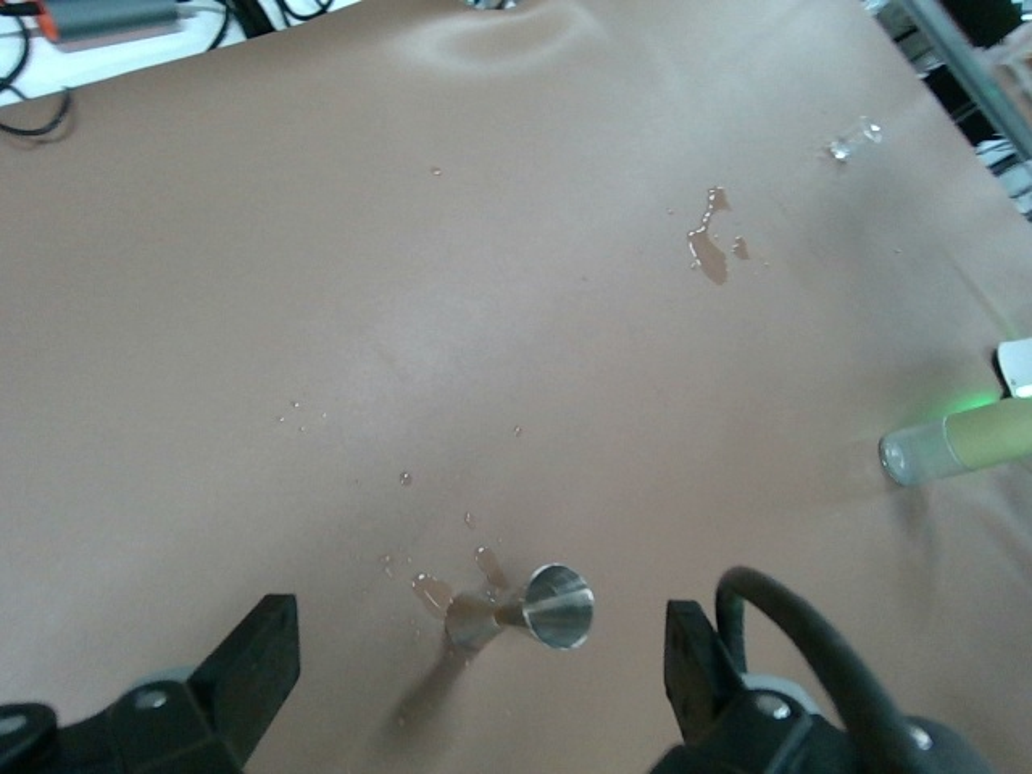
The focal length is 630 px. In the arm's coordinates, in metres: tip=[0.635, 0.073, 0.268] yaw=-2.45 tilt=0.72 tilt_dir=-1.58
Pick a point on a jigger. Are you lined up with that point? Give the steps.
Jigger: pixel (540, 605)
Going straight down, the gripper lands at: (286, 667)
Error right in the image ~ 0.124 m
Error up in the image ~ 0.030 m
Image right, in the arm's axes = (cos(yaw), sin(yaw)) = (cos(-2.45), sin(-2.45)) = (-0.770, -0.638)
Image up, in the arm's axes = (-sin(yaw), cos(yaw)) = (0.638, -0.770)
Move = error right * image right + error up * image up = 0.124 * (-0.770, -0.638) + 0.030 * (0.638, -0.770) = (-0.076, -0.102) m
Target = tip + move = (0.635, 0.073) + (-0.076, -0.102) = (0.559, -0.029) m
Length of the move = sqrt((-0.076)**2 + (-0.102)**2) = 0.127 m
Lined up (within 0.02 m)? 0.127 >= 0.02, so no
